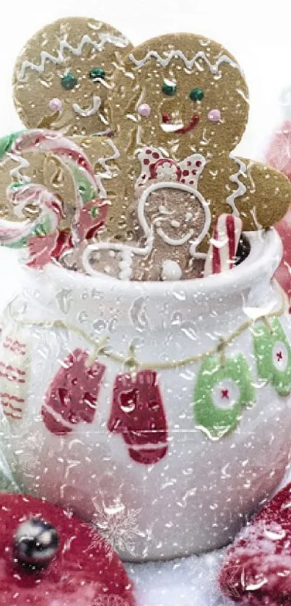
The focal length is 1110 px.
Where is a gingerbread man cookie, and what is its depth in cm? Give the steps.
Position in the image: (68, 75)
Edges: (37, 127), (100, 22)
Span in the image = √((100 - 37)² + (127 - 22)²) = 122 px
True span ≈ 4.6 cm
Distance from the camera = focal length × true span / span in the image = 1110 × 4.6 / 122 = 41.9 cm
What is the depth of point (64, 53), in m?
0.412
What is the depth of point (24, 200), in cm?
41.2
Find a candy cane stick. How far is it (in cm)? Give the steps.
Position in the image: (223, 244)
Edges: (214, 273), (232, 214)
Span in the image = √((232 - 214)² + (273 - 214)²) = 62 px
True span ≈ 2.3 cm
Distance from the camera = focal length × true span / span in the image = 1110 × 2.3 / 62 = 41.2 cm
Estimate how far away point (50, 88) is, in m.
0.414
